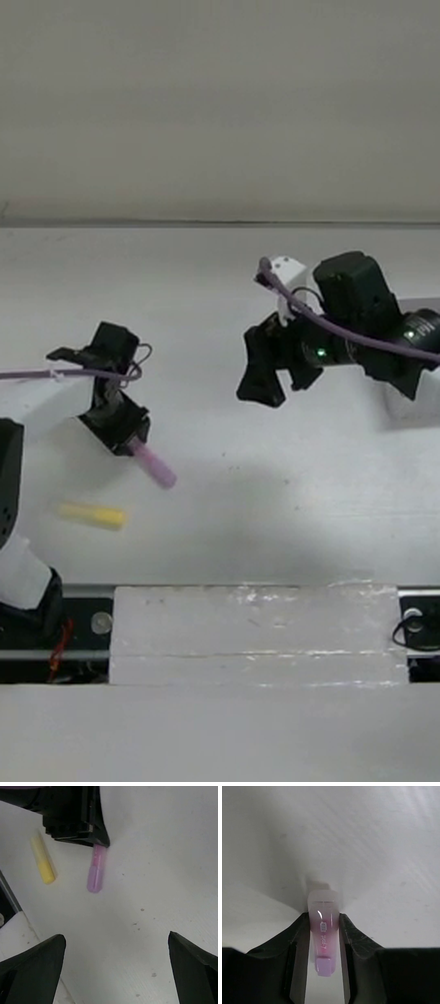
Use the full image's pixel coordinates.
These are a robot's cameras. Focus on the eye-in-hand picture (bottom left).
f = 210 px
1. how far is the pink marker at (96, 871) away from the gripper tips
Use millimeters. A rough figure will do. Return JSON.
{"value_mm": 247}
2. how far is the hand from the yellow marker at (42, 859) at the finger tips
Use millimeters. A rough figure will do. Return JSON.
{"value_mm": 328}
